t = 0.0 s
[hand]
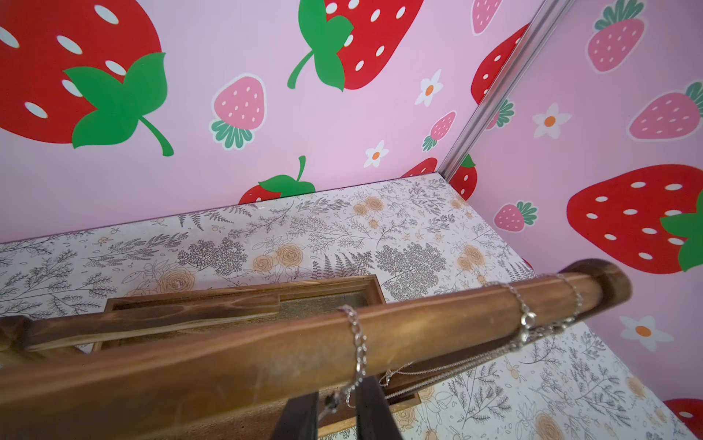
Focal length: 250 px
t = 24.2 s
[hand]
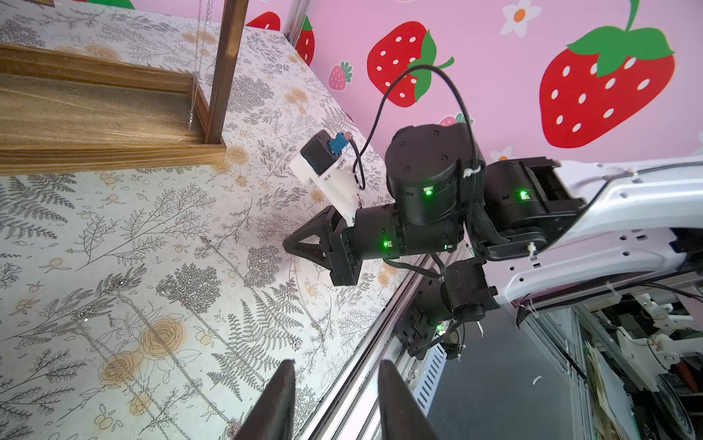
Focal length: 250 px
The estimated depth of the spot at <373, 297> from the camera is 44 cm.
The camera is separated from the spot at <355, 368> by 36 cm.
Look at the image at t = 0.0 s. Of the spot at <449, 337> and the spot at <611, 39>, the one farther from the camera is the spot at <611, 39>.
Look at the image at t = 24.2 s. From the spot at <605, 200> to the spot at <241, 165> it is 45 cm.
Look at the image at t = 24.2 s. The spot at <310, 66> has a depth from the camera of 77 cm.
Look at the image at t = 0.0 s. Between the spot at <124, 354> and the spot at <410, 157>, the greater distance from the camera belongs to the spot at <410, 157>.
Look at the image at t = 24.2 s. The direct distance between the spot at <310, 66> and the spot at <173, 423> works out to 85 cm.
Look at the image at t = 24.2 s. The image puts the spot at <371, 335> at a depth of 40 cm.
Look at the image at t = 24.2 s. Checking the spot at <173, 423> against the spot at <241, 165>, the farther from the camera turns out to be the spot at <241, 165>.
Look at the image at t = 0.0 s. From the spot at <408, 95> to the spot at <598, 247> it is 45 cm.
